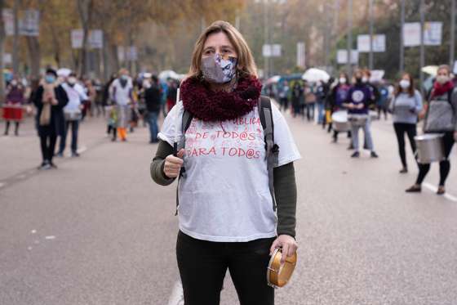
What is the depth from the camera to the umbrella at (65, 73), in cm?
1835.9
